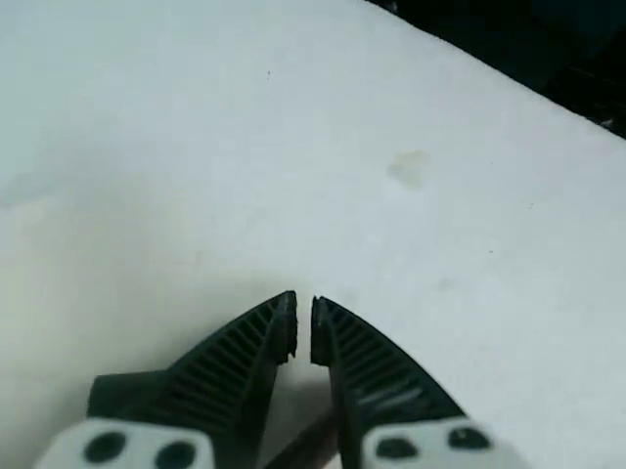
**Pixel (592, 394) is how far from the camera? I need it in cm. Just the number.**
17.2

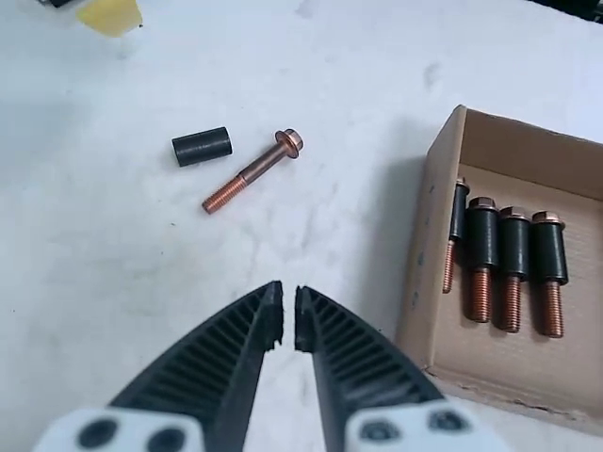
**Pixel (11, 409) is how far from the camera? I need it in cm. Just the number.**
20.5

